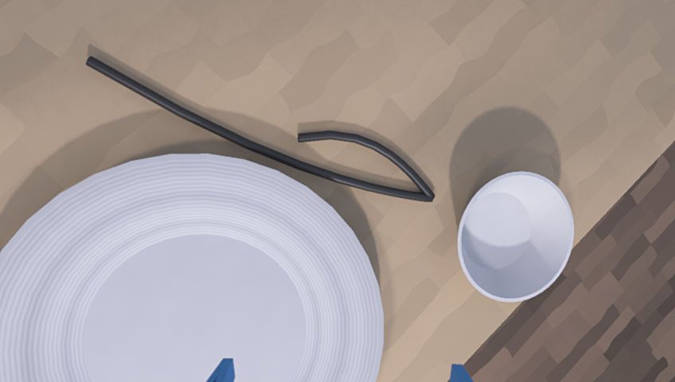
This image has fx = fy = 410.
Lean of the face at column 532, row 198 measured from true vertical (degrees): 30
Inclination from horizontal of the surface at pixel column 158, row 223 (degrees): 20
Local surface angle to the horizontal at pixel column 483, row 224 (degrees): 0
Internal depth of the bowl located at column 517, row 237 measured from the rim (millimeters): 22
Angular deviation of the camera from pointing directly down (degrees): 14
